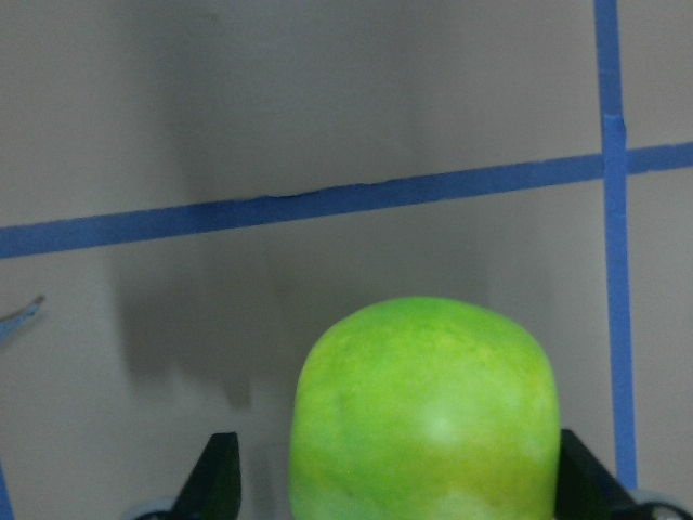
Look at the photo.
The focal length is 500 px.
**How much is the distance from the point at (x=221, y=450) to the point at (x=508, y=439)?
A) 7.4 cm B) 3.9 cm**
A)

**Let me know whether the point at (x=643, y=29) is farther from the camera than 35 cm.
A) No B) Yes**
A)

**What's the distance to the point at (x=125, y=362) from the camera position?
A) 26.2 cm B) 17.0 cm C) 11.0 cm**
B)

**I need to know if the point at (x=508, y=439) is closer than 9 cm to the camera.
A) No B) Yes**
A)

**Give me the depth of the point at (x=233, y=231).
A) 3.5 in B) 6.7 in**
B)

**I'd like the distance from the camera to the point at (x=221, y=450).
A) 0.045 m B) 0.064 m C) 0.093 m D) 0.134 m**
D)

